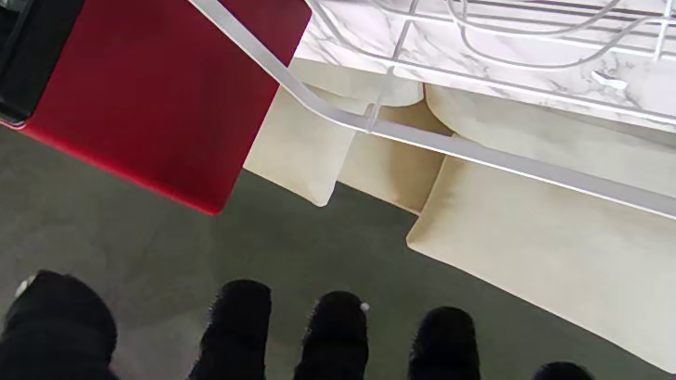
<question>please estimate depth for the surface at x=378, y=216
Answer in a sentence.</question>
<answer>The estimated depth of the surface at x=378, y=216 from the camera is 64.6 centimetres.</answer>
<question>what depth is the surface at x=286, y=310 at
Answer in a sentence.</question>
<answer>The camera sees the surface at x=286, y=310 at a depth of 64.2 centimetres.</answer>
<question>is the surface at x=574, y=324 further away than 26 centimetres from cam
(yes/no)</question>
<answer>yes</answer>
<question>State how much farther from the camera the surface at x=296, y=14 is than the surface at x=197, y=78. Answer in a sentence.</question>
<answer>Taking the surface at x=197, y=78 as the reference, the surface at x=296, y=14 is farther away by 5.8 centimetres.</answer>
<question>Which has the lower depth value, the surface at x=171, y=364 or the surface at x=580, y=328? Answer in a sentence.</question>
<answer>Checking the surface at x=171, y=364 against the surface at x=580, y=328, the one with less depth is the surface at x=580, y=328.</answer>
